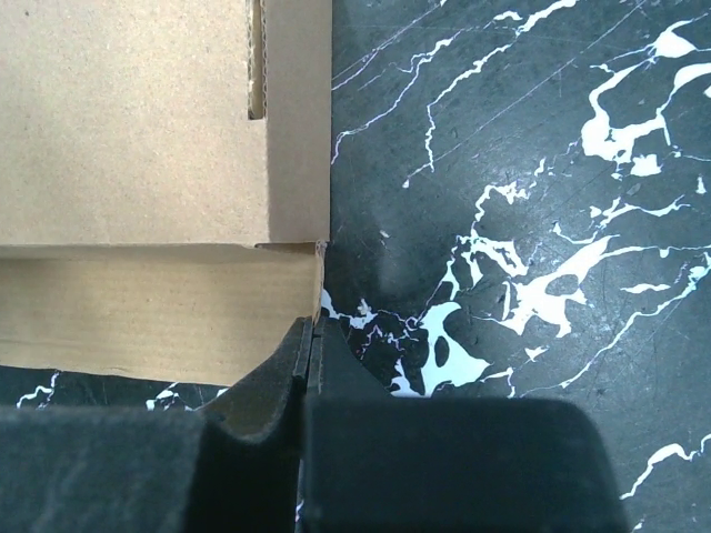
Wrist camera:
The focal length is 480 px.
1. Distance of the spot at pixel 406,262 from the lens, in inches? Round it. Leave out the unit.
6
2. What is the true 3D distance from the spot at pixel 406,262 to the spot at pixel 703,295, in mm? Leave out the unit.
87
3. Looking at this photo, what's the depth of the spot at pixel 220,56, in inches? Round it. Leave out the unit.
5
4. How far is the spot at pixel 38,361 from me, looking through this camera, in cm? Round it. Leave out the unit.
19
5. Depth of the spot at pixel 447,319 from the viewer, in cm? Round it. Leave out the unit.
16
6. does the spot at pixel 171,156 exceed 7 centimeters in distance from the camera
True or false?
True.
